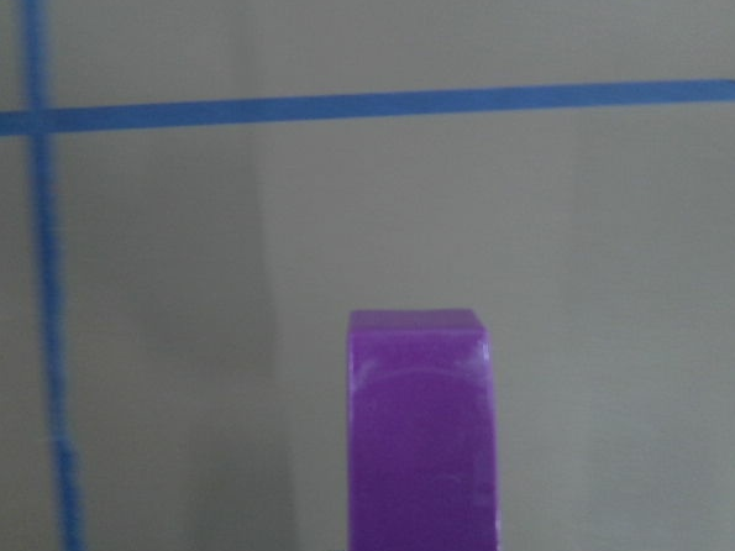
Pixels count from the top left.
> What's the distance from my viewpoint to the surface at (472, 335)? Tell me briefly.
The range from the camera to the surface at (472, 335) is 12.3 centimetres.
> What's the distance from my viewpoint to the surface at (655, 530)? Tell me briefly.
The range from the camera to the surface at (655, 530) is 27.9 centimetres.
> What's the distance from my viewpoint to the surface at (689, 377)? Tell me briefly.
The range from the camera to the surface at (689, 377) is 27.2 centimetres.
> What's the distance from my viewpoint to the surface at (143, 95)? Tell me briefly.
The range from the camera to the surface at (143, 95) is 24.0 centimetres.
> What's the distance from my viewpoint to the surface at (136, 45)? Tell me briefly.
The range from the camera to the surface at (136, 45) is 23.8 centimetres.
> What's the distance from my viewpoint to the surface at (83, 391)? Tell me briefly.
The range from the camera to the surface at (83, 391) is 25.1 centimetres.
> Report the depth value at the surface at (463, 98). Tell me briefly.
The distance between the lens and the surface at (463, 98) is 25.1 centimetres.
